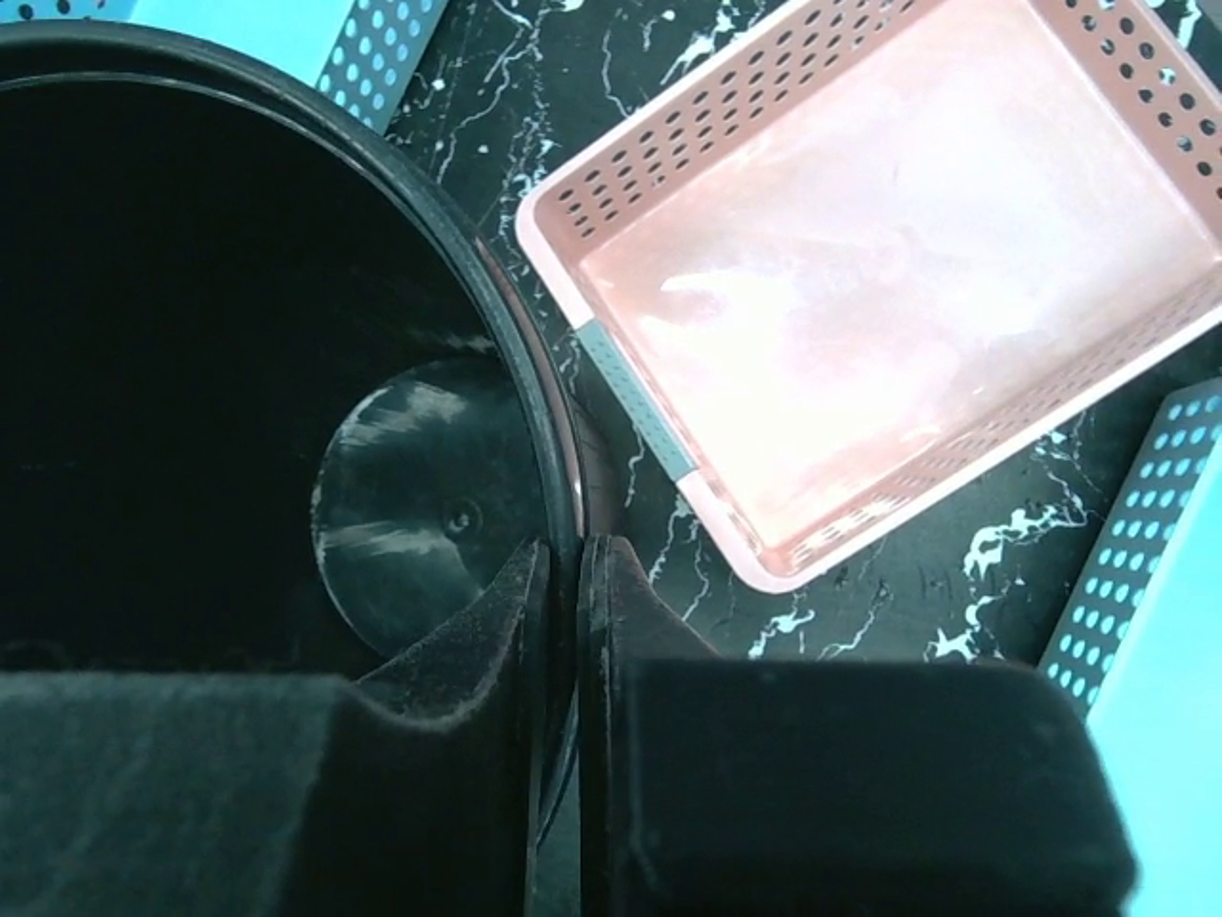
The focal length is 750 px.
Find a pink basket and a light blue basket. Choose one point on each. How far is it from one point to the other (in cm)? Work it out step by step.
Pink basket: pixel (909, 228), depth ≈ 38.5 cm
Light blue basket: pixel (354, 48), depth ≈ 36.7 cm
Difference in the image plane ≈ 29.3 cm
Depth difference = 38.5 - 36.7 = 1.8 cm
Distance = √(difference in the image plane² + depth difference²) = √(29.3² + 1.8²) = 29.4 cm
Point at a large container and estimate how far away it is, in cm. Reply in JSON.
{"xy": [222, 281], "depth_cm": 21.6}
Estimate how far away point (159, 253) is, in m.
0.203
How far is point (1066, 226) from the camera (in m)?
0.373
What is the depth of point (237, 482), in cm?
25.5
